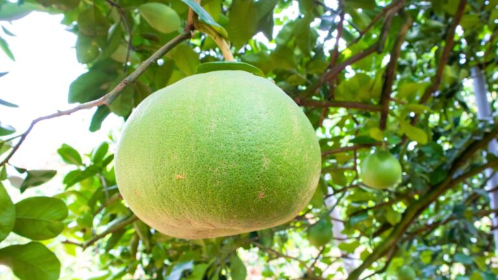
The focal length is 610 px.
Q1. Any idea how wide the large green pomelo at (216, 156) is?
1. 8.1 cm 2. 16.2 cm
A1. 2. 16.2 cm

